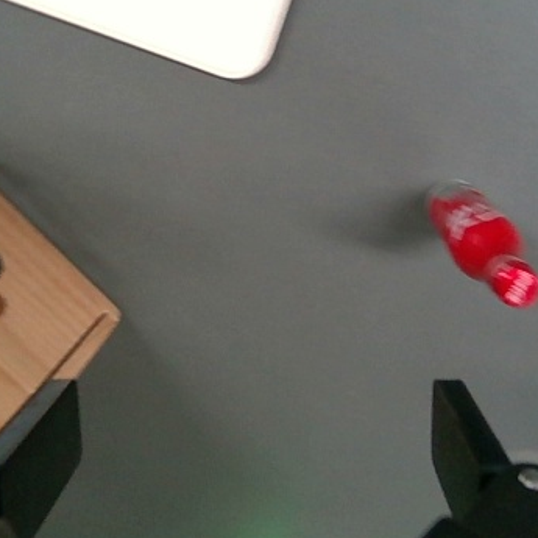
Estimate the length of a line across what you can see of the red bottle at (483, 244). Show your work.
Physical span: about 5.1 cm
Edge pixels: (460, 268), (508, 220)
Apparent span = sqrt((508 - 460)^2 + (268 - 220)^2) = 68 px
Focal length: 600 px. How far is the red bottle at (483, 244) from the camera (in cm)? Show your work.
Depth = focal length * physical span / apparent span = 600 * 5.1 / 68 = 45.0 cm
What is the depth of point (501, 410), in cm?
60.9
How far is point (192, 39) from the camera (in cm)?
53.5
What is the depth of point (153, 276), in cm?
59.3
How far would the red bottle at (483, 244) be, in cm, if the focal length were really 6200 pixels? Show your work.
Depth = focal length * physical span / apparent span = 6200 * 5.1 / 68 = 465.0 cm
